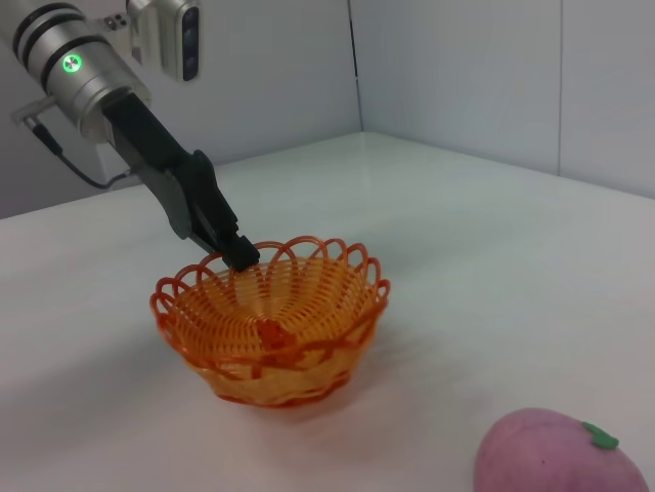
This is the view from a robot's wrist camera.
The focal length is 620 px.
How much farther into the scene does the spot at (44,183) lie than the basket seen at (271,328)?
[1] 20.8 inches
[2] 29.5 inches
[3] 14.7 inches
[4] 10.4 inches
2
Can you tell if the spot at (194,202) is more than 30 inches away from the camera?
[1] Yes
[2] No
2
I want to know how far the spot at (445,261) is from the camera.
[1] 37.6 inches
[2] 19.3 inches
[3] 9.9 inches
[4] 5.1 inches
2
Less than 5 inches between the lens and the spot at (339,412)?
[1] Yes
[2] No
2
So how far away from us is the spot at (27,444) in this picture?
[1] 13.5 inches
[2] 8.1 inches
1
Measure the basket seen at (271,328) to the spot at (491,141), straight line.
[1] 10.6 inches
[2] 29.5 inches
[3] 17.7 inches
3
